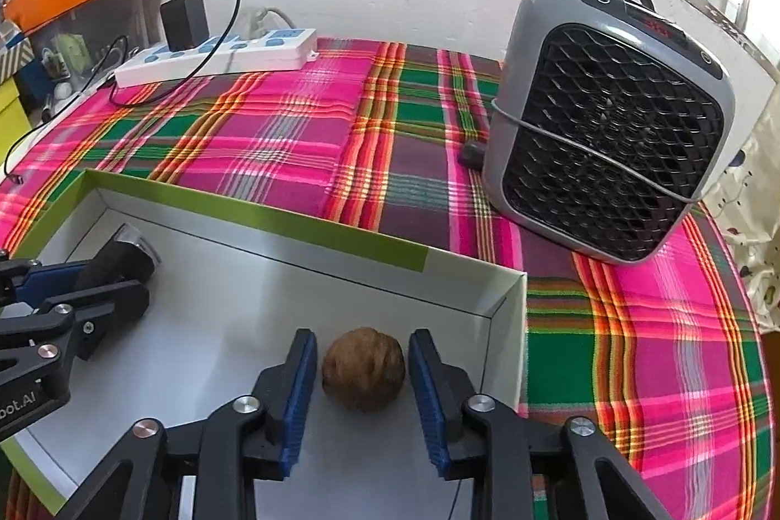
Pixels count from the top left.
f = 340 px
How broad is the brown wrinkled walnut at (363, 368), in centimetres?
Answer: Around 2.8 centimetres, I'd say.
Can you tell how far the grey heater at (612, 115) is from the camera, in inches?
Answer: 4.1 inches, roughly.
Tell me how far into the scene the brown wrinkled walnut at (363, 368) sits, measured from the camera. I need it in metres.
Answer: Depth: 0.102 metres.
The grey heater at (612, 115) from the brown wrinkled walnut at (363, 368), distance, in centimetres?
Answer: It comes to 13.8 centimetres.
